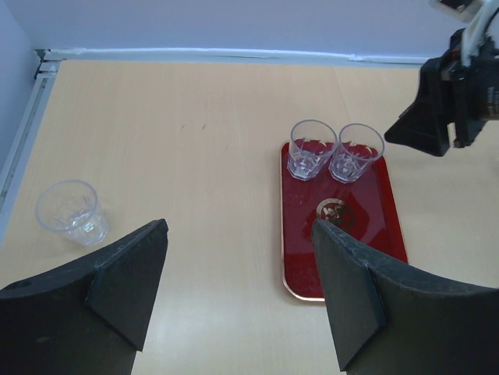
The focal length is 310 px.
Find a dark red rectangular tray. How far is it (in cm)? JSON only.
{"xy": [361, 206], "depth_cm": 44.0}
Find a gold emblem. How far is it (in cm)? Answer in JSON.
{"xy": [333, 210], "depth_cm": 43.3}
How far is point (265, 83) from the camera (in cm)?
55.4
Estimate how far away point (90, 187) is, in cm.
35.3
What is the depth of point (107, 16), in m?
0.526
